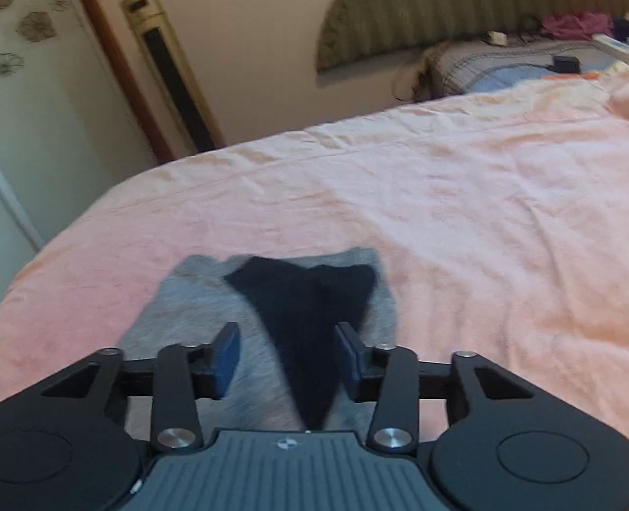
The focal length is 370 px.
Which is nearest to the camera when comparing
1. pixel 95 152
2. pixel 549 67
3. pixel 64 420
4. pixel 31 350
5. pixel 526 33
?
pixel 64 420

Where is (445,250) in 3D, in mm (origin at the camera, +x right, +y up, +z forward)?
(100, 3, 266)

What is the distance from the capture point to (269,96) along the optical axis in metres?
1.25

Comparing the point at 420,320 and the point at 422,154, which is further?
the point at 422,154

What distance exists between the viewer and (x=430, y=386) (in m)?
0.09

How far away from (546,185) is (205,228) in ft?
1.22

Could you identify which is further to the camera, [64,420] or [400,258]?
[400,258]

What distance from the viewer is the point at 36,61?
82.5 cm

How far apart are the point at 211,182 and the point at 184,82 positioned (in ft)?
2.39

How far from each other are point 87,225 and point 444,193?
0.61 meters

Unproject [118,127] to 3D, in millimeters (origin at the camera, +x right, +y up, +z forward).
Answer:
(-767, 505, 1238)

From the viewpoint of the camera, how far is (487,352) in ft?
0.61

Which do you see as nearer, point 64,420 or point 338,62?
point 64,420

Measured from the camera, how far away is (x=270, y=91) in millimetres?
1239

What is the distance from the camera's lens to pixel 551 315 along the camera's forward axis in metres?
0.19

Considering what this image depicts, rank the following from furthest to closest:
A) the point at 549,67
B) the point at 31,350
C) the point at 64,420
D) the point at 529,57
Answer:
the point at 529,57 > the point at 549,67 > the point at 31,350 > the point at 64,420

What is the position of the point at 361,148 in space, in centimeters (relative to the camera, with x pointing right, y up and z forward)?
(6.3, 14.0, 46.4)

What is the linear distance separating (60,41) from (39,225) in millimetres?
709

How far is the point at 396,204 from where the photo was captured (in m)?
0.34

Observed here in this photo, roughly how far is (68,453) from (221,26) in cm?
138.1

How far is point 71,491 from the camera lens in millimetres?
38

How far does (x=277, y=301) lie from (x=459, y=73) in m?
0.80

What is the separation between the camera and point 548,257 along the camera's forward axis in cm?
21.9
